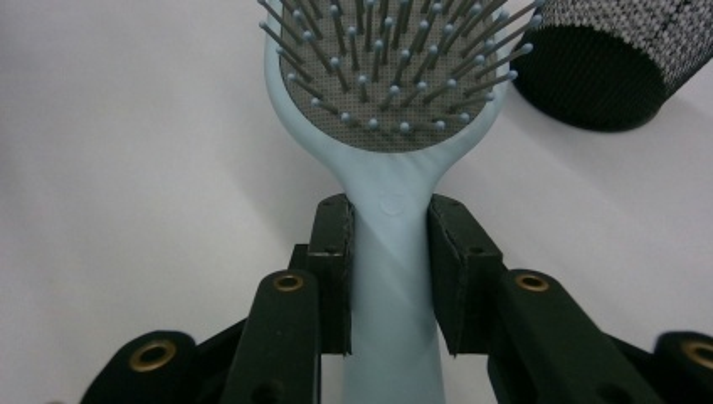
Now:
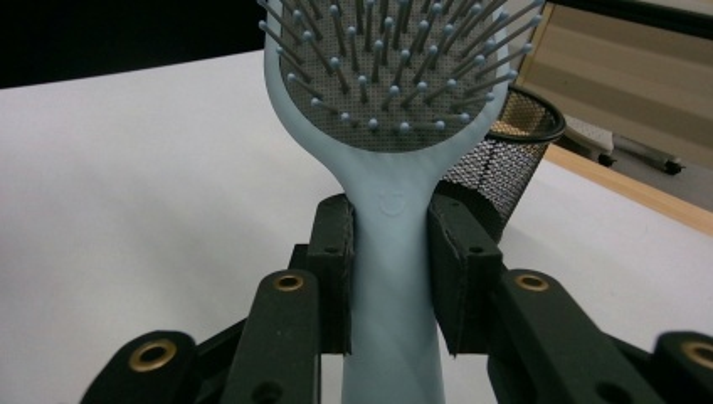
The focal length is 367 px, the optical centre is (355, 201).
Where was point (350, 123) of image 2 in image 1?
moved
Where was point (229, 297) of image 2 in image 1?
[290, 158]
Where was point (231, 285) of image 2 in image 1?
[293, 144]
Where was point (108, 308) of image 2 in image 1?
[156, 160]
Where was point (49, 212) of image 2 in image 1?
[90, 47]
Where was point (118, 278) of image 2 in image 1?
[165, 127]
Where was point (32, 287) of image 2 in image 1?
[78, 129]
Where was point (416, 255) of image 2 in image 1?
moved
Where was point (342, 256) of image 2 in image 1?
on the gripper
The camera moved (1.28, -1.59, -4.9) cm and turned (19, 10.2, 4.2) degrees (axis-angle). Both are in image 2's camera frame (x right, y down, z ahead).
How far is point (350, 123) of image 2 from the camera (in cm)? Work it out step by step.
Same point in image 1: it moved, so can't triangulate
Depth ≈ 8.1 cm
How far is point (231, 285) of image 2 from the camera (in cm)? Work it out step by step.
Same point in image 1: (293, 144)
Lens distortion: small
With the camera's turn undone = (293, 144) rotated by (-19, -10.2, -4.2) degrees = (222, 275)
Parallax in y = 275 - 285 = -10 px
Pixels from centre = 275 - 201 = 74 px
Depth = (focal length × move down - pixels from centre × move ahead) / parallax = (367 × (-1.59) - 74 × (-4.9)) / (-10) = (-583.53 - (-362.6)) / (-10) = -220.93 / (-10) = 22.1 cm
